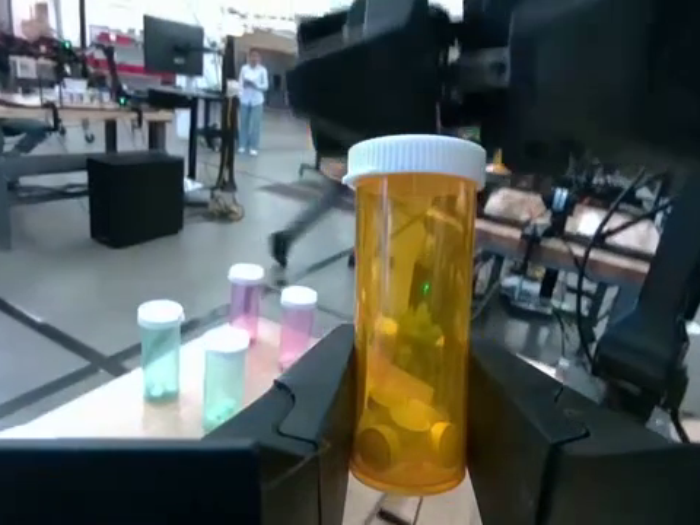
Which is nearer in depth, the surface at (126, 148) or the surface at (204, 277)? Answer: The surface at (204, 277) is closer.
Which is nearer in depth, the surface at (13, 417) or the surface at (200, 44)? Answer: The surface at (13, 417) is closer.
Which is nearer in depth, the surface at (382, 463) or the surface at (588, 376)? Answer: The surface at (382, 463) is closer.
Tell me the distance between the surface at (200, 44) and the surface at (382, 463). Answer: Approximately 14.3 feet.
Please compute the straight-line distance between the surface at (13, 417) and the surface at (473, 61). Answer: I'd say 6.4 feet.
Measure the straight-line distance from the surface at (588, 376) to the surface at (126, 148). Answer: Looks like 12.7 feet.
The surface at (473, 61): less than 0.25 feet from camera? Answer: nope
